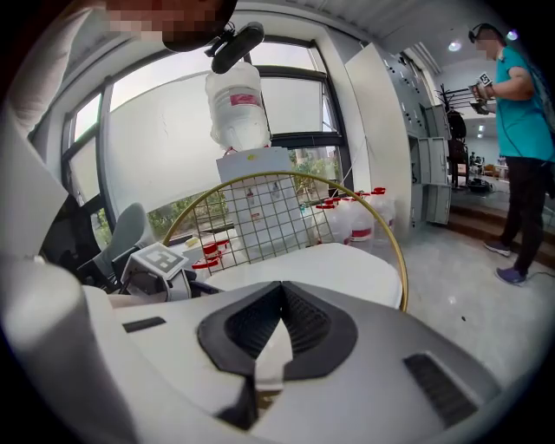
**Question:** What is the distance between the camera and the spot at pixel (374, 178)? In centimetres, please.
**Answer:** 105.2

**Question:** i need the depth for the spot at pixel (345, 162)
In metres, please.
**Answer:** 1.312

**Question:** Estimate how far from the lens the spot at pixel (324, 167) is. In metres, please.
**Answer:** 1.439

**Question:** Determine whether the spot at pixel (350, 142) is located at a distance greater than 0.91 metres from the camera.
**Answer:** yes

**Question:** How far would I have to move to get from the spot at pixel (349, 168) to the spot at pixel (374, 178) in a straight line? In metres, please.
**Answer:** 0.346

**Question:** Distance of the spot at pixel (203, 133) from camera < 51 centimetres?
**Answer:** no

